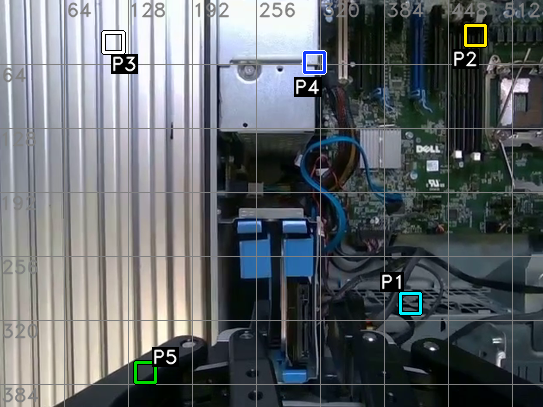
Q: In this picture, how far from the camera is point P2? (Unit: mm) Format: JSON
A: {"answer_mm": 364}
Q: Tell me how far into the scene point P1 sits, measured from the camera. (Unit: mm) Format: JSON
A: {"answer_mm": 324}
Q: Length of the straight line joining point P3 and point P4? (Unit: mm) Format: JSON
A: {"answer_mm": 270}
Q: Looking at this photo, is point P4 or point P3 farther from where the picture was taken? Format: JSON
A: {"answer": "point P3"}
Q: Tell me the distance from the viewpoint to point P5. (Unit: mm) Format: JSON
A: {"answer_mm": 91}
